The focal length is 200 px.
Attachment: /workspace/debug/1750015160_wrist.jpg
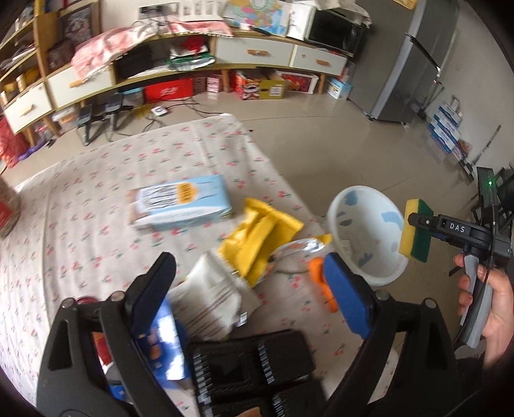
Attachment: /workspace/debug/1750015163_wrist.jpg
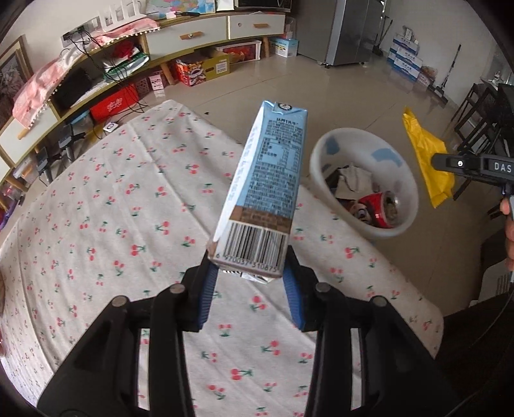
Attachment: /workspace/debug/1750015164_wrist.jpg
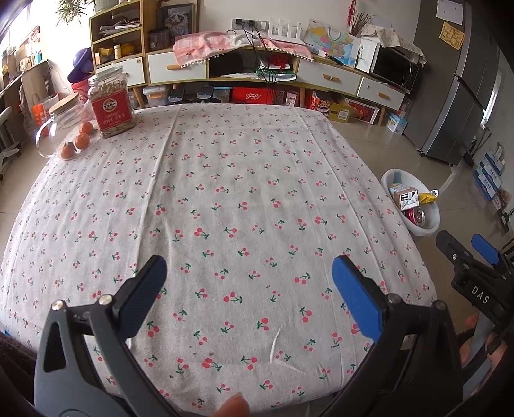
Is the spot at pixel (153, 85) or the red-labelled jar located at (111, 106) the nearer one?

the red-labelled jar located at (111, 106)

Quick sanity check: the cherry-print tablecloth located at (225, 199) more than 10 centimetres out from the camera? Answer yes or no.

yes

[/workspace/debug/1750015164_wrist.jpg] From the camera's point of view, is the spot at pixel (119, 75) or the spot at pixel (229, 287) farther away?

the spot at pixel (119, 75)

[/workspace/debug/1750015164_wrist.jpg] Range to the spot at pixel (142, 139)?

34.3 centimetres

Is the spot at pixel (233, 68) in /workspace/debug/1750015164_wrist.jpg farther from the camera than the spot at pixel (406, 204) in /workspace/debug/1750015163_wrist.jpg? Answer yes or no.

yes

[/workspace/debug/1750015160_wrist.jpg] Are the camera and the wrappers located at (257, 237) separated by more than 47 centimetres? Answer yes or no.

no

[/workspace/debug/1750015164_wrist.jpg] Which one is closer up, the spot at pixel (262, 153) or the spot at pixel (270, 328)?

the spot at pixel (270, 328)

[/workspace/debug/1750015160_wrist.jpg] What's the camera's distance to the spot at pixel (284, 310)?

19.1 centimetres

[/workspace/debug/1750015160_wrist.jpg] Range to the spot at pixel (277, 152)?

81.3 centimetres

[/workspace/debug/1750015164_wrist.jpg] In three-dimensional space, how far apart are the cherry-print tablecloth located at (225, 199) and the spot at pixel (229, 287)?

12.1 centimetres

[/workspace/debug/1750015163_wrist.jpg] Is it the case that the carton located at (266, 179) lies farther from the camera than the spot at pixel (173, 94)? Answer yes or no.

no

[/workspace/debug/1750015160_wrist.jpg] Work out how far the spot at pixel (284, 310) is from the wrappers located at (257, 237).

8.8 centimetres

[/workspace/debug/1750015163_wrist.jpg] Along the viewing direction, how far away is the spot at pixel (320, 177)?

23.5 centimetres

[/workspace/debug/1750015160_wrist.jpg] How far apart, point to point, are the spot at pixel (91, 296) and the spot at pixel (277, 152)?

79.2 centimetres

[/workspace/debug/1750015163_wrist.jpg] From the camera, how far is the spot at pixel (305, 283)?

8.0 centimetres

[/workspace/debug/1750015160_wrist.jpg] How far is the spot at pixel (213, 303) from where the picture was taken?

16.3 centimetres

